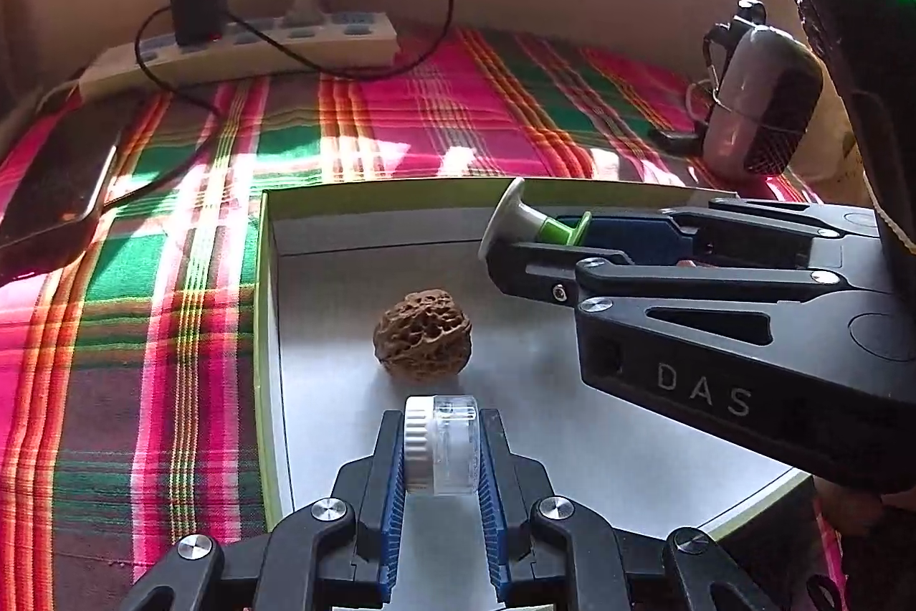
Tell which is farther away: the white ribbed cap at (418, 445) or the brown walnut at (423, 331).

the brown walnut

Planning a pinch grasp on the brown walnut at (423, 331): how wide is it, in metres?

approximately 0.030 m

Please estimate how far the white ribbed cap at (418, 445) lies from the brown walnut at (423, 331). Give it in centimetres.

approximately 3.8 cm

